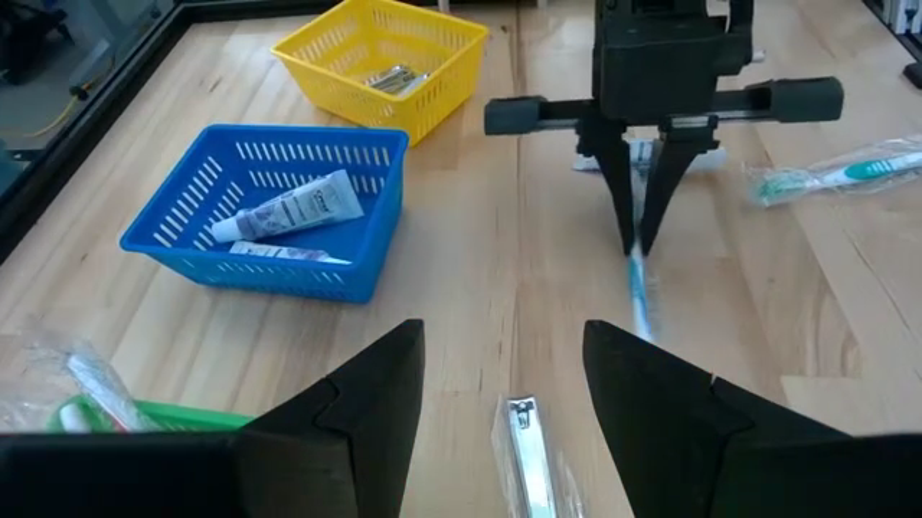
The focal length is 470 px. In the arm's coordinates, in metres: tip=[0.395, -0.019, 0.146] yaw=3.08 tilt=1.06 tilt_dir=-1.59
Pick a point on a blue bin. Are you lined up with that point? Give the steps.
Blue bin: pixel (189, 229)
Spot straight below the gripper: (515, 503)
Error right in the picture ≈ -0.205 m
Error up in the picture ≈ 0.163 m
Picture right, in the arm's axes = (cos(yaw), sin(yaw)) = (cos(3.08), sin(3.08)) = (-0.998, 0.062)
Picture up, in the arm's axes = (-sin(yaw), cos(yaw)) = (-0.062, -0.998)
Move = error right × picture right + error up × picture up = -0.205 × (-0.998, 0.062) + 0.163 × (-0.062, -0.998) = (0.194, -0.175) m
New position = tip + move = (0.395, -0.019) + (0.194, -0.175) = (0.589, -0.194) m
Distance to move = √(0.194² + (-0.175)²) = 0.261 m
Lined up (within 0.02 m)? 0.261 ≥ 0.02, so no
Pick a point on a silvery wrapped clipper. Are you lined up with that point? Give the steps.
Silvery wrapped clipper: pixel (526, 446)
Spot straight below the gripper: (515, 503)
Error right in the picture ≈ 0.008 m
Error up in the picture ≈ 0.024 m
Picture right, in the arm's axes = (cos(yaw), sin(yaw)) = (cos(3.08), sin(3.08)) = (-0.998, 0.062)
Picture up, in the arm's axes = (-sin(yaw), cos(yaw)) = (-0.062, -0.998)
Move = error right × picture right + error up × picture up = 0.008 × (-0.998, 0.062) + 0.024 × (-0.062, -0.998) = (-0.009, -0.023) m
New position = tip + move = (0.395, -0.019) + (-0.009, -0.023) = (0.386, -0.042) m
Distance to move = √((-0.009)² + (-0.023)²) = 0.025 m
Lined up (within 0.02 m)? 0.025 ≥ 0.02, so no
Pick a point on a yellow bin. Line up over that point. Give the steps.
Yellow bin: pixel (431, 87)
Spot straight below the gripper: (515, 503)
Error right in the picture ≈ -0.043 m
Error up in the picture ≈ 0.270 m
Picture right, in the arm's axes = (cos(yaw), sin(yaw)) = (cos(3.08), sin(3.08)) = (-0.998, 0.062)
Picture up, in the arm's axes = (-sin(yaw), cos(yaw)) = (-0.062, -0.998)
Move = error right × picture right + error up × picture up = -0.043 × (-0.998, 0.062) + 0.270 × (-0.062, -0.998) = (0.026, -0.272) m
New position = tip + move = (0.395, -0.019) + (0.026, -0.272) = (0.421, -0.291) m
Distance to move = √(0.026² + (-0.272)²) = 0.273 m
Already lined up (within 0.02 m)? 0.273 ≥ 0.02, so no
